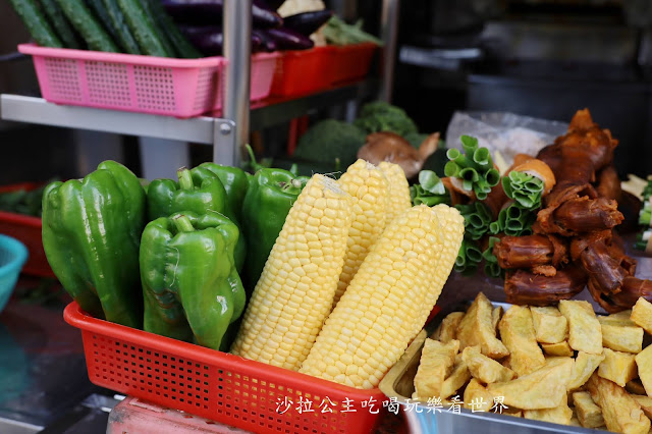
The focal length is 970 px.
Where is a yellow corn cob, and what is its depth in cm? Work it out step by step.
Location: (299, 278)
Edges: (266, 362), (335, 182)
Size in pixels = sqrt((335 - 266)^2 + (362 - 182)^2) = 193 px
Actual size: about 15.5 cm
Depth = focal length * actual size / size in pixels = 970 * 15.5 / 193 = 77.9 cm
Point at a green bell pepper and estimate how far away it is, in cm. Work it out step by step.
Location: (99, 240)
Edges: (87, 175), (111, 320)
Size in pixels = sqrt((111 - 87)^2 + (320 - 175)^2) = 147 px
Actual size: about 11.8 cm
Depth = focal length * actual size / size in pixels = 970 * 11.8 / 147 = 77.9 cm
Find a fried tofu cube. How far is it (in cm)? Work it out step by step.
Location: (537, 386)
Edges: (494, 395), (569, 376)
Size in pixels = sqrt((569 - 494)^2 + (395 - 376)^2) = 77 px
Actual size: about 5.9 cm
Depth = focal length * actual size / size in pixels = 970 * 5.9 / 77 = 74.3 cm
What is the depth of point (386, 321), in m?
0.77
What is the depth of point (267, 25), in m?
1.12
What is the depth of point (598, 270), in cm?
83.4
